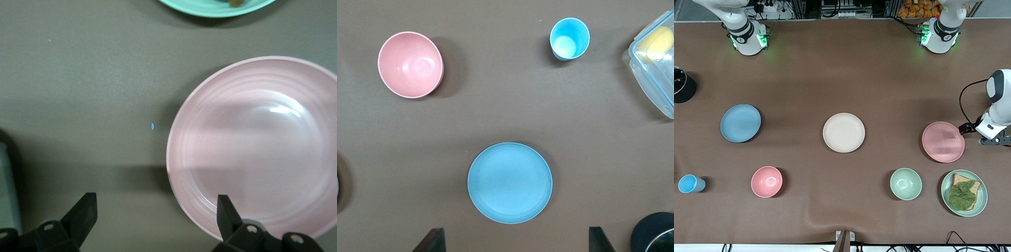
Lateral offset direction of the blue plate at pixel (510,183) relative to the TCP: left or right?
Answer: I'd say left.
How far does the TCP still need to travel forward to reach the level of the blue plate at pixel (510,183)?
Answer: 42.2 centimeters.
